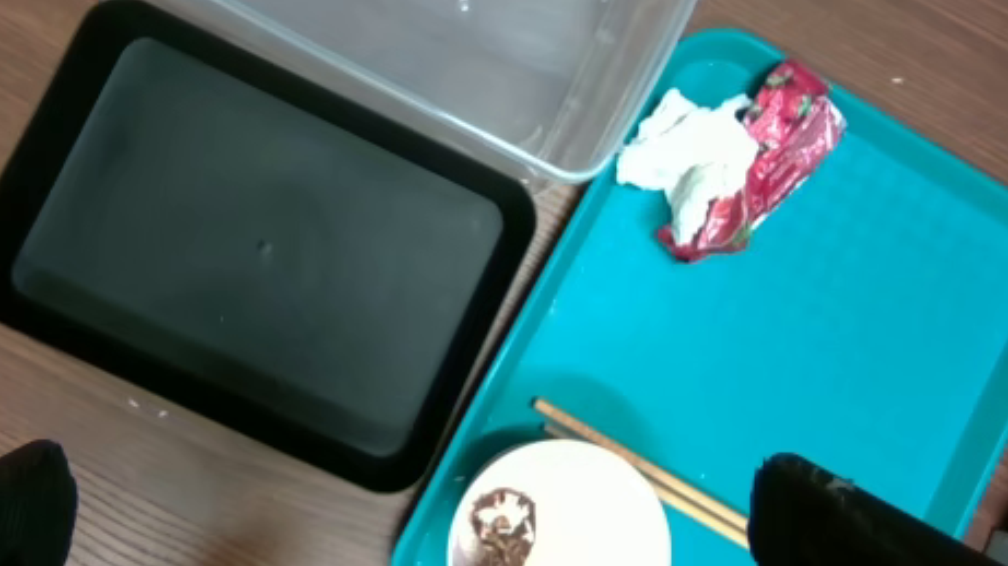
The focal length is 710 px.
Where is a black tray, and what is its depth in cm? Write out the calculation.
Location: (245, 243)
Edge pixels: (22, 138), (475, 353)
Size in pixels = √((475 − 22)² + (353 − 138)²) = 501 px
Physical size ≈ 28.0 cm
Depth = focal length × physical size / size in pixels = 710 × 28.0 / 501 = 39.7 cm
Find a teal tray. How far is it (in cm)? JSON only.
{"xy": [842, 346], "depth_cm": 44.2}
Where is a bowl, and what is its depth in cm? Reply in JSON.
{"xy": [600, 516], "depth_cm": 40.0}
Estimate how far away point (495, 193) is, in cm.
42.5
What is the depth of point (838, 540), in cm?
7.7
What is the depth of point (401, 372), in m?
0.417
